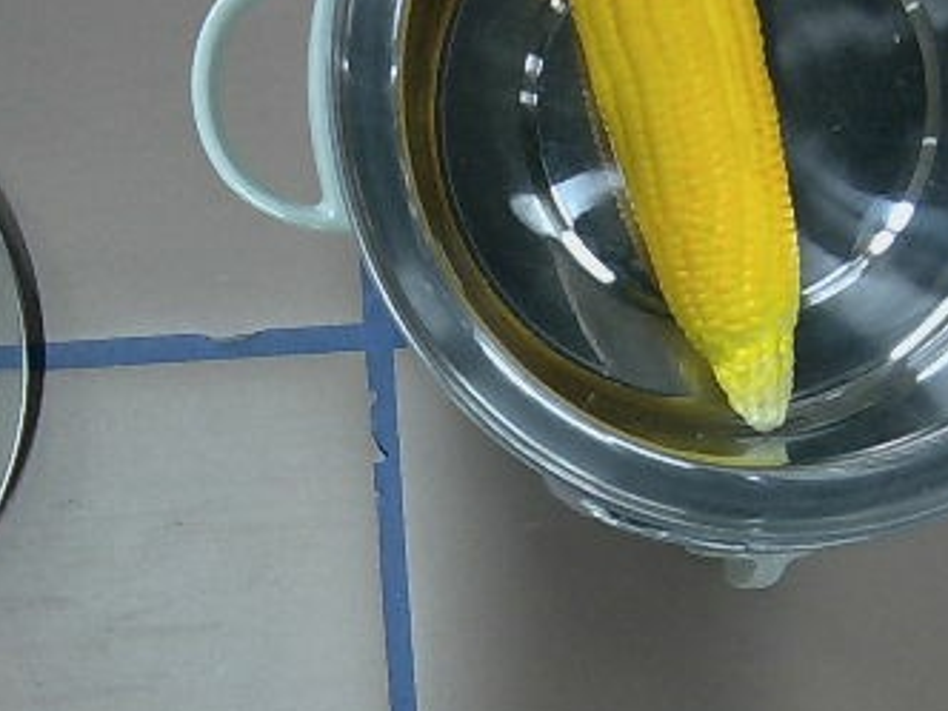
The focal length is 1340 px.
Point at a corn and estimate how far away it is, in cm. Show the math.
Position in the image: (681, 89)
Opposite edges: (606, 128), (771, 90)
Apparent span = √((771 − 606)² + (128 − 90)²) = 169 px
Physical span ≈ 4.6 cm
Depth = focal length × physical span ÷ apparent span = 1340 × 4.6 ÷ 169 = 36.5 cm
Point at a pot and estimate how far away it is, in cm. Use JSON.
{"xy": [384, 89], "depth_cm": 33.8}
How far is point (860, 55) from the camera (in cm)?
42.9
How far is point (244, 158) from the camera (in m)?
0.464
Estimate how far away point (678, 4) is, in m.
0.364
